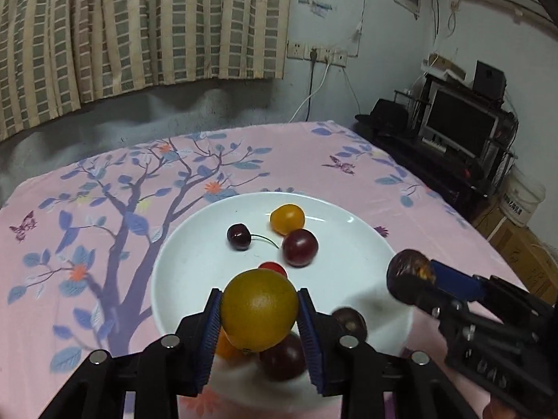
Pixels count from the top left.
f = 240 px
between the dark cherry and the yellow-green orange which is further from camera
the dark cherry
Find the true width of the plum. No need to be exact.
about 4 centimeters
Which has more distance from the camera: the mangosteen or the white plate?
the white plate
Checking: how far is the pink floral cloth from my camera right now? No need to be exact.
about 25 centimeters
